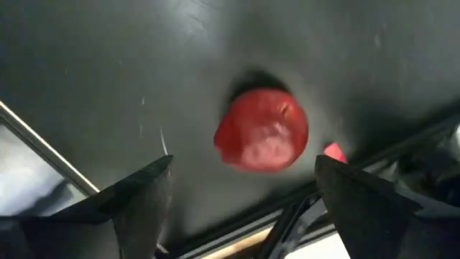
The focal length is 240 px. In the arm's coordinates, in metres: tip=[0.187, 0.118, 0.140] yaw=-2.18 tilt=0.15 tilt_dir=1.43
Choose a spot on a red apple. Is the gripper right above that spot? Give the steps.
Red apple: pixel (262, 131)
Spot straight below the gripper: (257, 103)
Error right in the image ≈ 0.006 m
Error up in the image ≈ -0.019 m
Image right, in the arm's axes = (cos(yaw), sin(yaw)) = (cos(-2.18), sin(-2.18)) = (-0.572, -0.820)
Image up, in the arm's axes = (-sin(yaw), cos(yaw)) = (0.820, -0.572)
Move = error right × image right + error up × image up = 0.006 × (-0.572, -0.820) + (-0.019) × (0.820, -0.572) = (-0.019, 0.006) m
Goal = tip + move = (0.187, 0.118) + (-0.019, 0.006) = (0.168, 0.124) m
Length of the move = √((-0.019)² + 0.006²) = 0.01992 m
Lined up (within 0.02 m)? 0.01992 < 0.02, so yes
